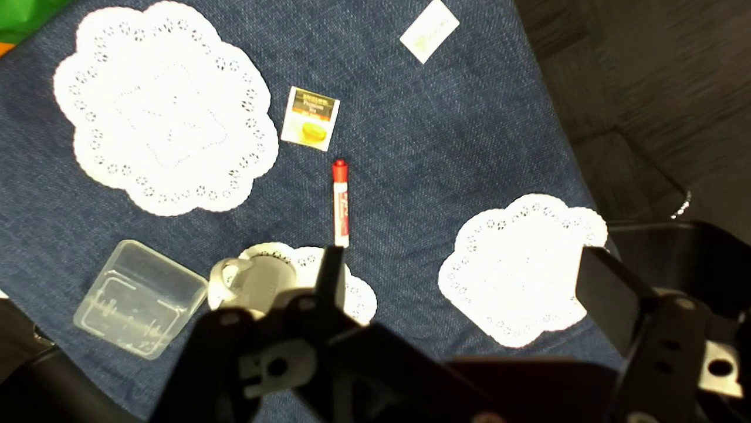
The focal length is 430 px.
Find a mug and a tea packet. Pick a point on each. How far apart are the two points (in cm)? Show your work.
Mug: at (264, 282), depth ≈ 52.8 cm
Tea packet: at (310, 118), depth ≈ 51.0 cm
Offset across the image ≈ 20.6 cm
Depth offset = 52.8 − 51.0 = 1.8 cm
Straight-line distance = √(offset across the image² + depth offset²) = √(20.6² + 1.8²) = 20.7 cm
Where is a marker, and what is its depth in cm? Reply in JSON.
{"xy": [341, 205], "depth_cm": 55.1}
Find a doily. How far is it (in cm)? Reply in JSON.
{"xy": [362, 298], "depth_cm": 63.2}
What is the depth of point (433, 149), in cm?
53.7
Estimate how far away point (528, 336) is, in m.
0.683
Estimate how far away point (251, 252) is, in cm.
58.6
